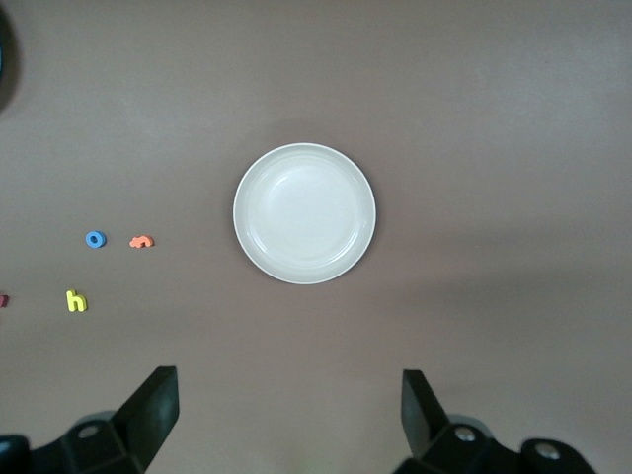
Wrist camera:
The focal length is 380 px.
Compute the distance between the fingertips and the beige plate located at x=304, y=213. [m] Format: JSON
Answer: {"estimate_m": 0.402}
